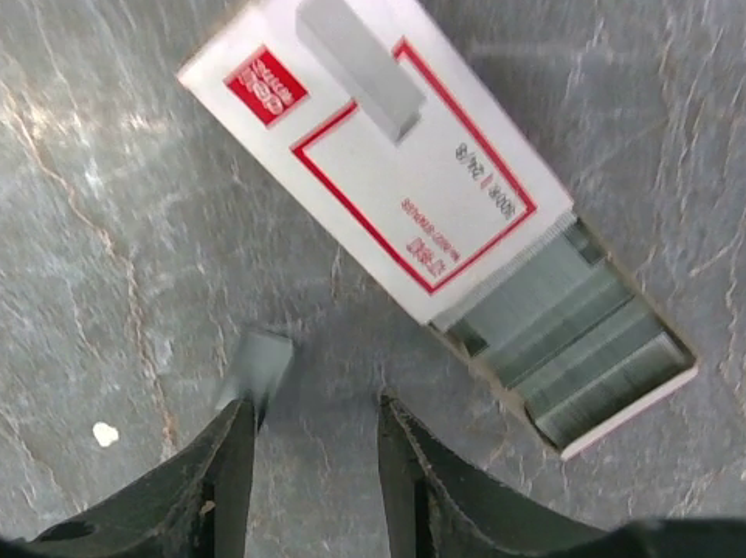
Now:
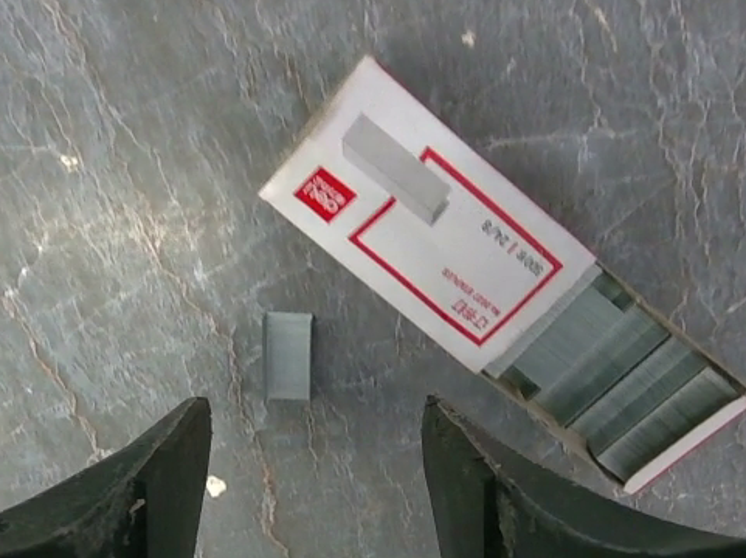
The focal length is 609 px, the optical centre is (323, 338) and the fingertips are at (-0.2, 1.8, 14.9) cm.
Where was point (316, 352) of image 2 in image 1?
[236, 286]
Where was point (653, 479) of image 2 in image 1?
[587, 445]
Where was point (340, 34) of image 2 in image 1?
out of view
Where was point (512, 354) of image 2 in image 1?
[465, 306]
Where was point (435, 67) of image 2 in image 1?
out of view
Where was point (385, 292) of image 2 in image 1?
[329, 222]
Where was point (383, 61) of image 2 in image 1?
out of view
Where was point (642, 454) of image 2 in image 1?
[582, 420]
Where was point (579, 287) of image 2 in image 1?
[549, 235]
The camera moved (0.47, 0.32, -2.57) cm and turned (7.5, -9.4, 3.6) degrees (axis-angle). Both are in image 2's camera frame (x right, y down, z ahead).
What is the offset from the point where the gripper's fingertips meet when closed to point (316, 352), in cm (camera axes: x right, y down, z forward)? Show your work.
Match in image 1: (236, 286)
Lens distortion: small
With the camera's turn undone = (236, 286) rotated by (-7.5, 9.4, -3.6) degrees = (336, 368)
Parallax in x = 336 - 316 = 20 px
Pixels from centre = 336 - 323 = 13 px
Depth = (focal length × move right - pixels from centre × move ahead) / parallax = (609 × 0.47 - 13 × (-2.57)) / 20 = (286.23 - (-33.41)) / 20 = 319.64 / 20 = 16.0 cm
Right of the camera = (x - centre x) × depth / focal length = (316 - 323) × 16.0 / 609 = -0.2 cm
Down from the camera = (y - centre y) × depth / focal length = (352 - 338) × 16.0 / 609 = 0.4 cm
Offset = (right, down, depth) - fingertips = (-0.2, 0.4, 16.0) - (-0.2, 1.8, 14.9) = (0.0, -1.4, 1.1) cm
Between the fingers? no
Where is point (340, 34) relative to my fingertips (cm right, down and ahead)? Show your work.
Match in image 1: out of view, so can't triangulate
Depth by eye ≈ 13.1 cm
Right of the camera = (x - centre x) × depth / focal length = (340 - 323) × 13.1 / 609 = 0.4 cm
Down from the camera = (y - centre y) × depth / focal length = (34 - 338) × 13.1 / 609 = -6.5 cm
Offset = (right, down, depth) - fingertips = (0.4, -6.5, 13.1) - (-0.2, 1.8, 14.9) = (0.6, -8.3, -1.8) cm
Between the fingers? no
